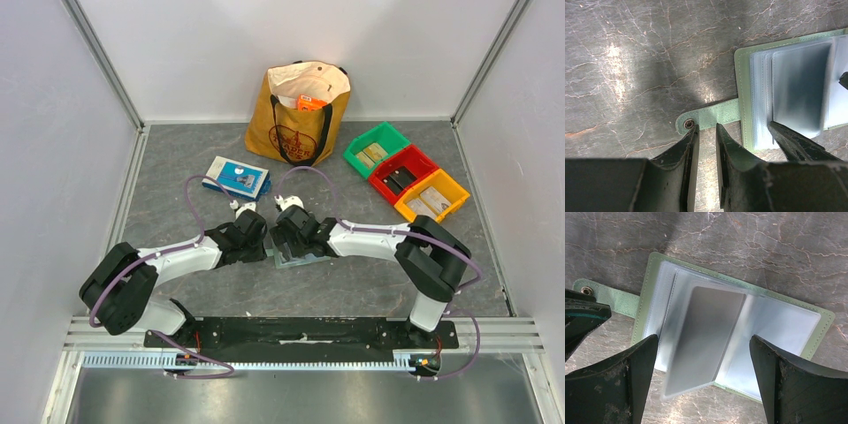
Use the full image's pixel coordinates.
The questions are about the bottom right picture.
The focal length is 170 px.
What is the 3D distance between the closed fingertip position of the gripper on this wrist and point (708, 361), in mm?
24

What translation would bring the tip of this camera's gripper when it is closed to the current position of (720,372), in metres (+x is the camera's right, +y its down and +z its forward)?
(0.017, 0.037, 0.023)

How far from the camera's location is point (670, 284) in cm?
14.7

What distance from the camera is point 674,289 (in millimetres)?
144

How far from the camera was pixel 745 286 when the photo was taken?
0.148 meters

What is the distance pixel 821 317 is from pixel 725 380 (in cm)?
10.7

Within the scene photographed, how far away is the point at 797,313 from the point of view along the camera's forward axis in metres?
0.152

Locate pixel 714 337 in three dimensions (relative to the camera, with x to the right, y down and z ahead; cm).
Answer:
(0.7, 1.6, 15.1)

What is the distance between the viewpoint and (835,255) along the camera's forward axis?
138mm

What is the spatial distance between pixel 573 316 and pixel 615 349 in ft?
0.210

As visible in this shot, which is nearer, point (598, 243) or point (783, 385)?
point (783, 385)

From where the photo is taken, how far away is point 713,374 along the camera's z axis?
6.67 inches

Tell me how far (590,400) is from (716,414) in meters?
0.156

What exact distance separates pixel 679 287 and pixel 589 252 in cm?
8.4

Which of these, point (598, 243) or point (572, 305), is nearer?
point (572, 305)

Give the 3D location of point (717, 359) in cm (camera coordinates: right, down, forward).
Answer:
(1.1, 3.9, 16.4)

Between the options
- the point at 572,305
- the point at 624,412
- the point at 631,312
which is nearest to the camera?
the point at 624,412

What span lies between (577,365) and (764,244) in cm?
21.5

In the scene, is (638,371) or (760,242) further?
(760,242)

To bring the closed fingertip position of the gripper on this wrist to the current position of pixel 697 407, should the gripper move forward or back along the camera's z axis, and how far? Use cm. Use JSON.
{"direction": "forward", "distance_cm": 3.7}

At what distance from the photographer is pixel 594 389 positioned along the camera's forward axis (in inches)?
2.52

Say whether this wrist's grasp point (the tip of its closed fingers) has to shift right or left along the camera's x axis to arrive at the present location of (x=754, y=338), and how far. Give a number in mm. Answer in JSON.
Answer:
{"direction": "right", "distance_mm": 41}

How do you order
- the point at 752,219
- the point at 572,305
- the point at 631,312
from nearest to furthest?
1. the point at 572,305
2. the point at 752,219
3. the point at 631,312

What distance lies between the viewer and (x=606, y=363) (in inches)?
3.48

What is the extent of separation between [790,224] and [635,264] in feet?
0.426

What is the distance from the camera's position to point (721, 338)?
15.6cm

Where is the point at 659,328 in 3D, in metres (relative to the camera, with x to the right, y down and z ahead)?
(-0.042, 0.009, 0.157)
